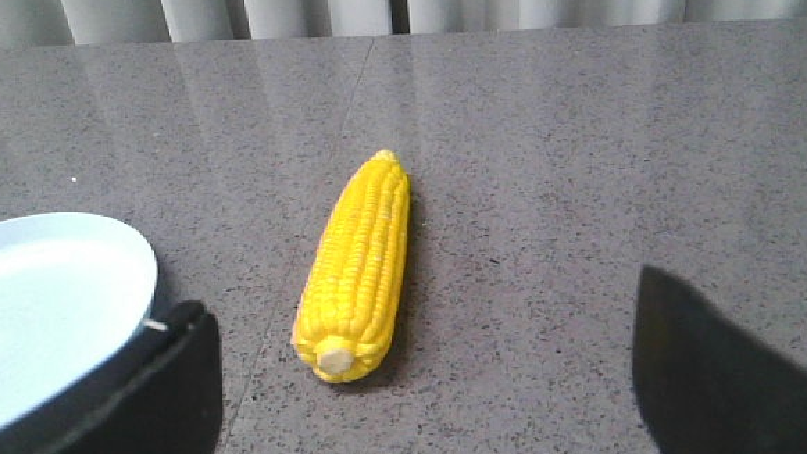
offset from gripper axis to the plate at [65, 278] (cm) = left 21.6 and down 14.2
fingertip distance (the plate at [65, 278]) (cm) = 36.9
